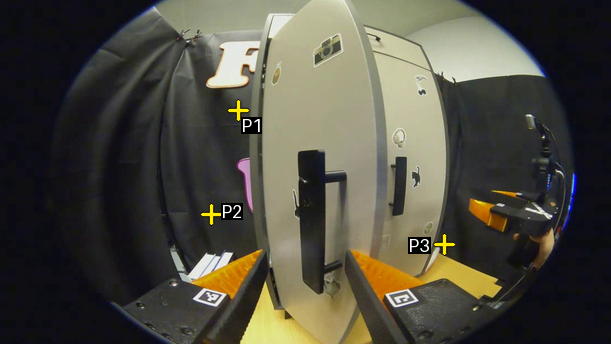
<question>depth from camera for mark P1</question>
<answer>582 millimetres</answer>
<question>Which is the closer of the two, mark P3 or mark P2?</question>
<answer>mark P2</answer>
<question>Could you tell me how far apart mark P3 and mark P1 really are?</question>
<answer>1373 millimetres</answer>
